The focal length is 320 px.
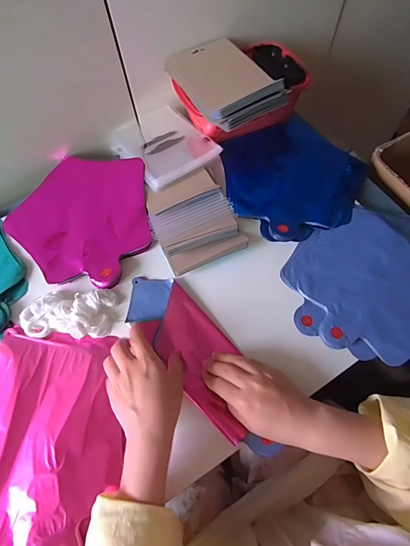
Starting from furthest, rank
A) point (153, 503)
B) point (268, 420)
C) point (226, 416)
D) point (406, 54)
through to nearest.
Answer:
point (406, 54) > point (226, 416) > point (268, 420) > point (153, 503)

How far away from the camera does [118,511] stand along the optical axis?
0.935 feet

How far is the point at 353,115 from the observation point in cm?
116.5

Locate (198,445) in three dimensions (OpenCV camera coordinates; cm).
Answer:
(-0.9, 25.1, 47.1)

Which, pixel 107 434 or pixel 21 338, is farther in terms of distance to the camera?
pixel 21 338

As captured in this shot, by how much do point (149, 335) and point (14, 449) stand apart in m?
0.200

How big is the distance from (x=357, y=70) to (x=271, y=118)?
2.222 feet

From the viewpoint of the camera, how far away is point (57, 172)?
0.557 m

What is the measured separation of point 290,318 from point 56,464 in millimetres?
330

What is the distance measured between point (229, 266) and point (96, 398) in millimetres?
247

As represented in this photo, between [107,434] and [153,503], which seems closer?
[153,503]

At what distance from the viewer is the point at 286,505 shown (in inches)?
18.31

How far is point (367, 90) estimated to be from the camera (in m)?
1.074

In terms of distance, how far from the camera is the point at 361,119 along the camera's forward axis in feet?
3.831

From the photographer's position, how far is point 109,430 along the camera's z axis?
14.93 inches

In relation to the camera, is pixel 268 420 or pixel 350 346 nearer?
pixel 268 420

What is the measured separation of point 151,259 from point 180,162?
0.579 ft

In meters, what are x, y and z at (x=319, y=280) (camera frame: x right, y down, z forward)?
(0.161, 0.010, 0.453)

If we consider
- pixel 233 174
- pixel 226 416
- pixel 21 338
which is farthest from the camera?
pixel 233 174

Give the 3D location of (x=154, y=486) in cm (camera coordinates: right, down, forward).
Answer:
(-4.7, 19.9, 30.1)

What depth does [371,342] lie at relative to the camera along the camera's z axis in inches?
16.54

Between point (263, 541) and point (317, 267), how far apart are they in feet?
1.144

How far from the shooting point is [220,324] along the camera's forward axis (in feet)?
1.438
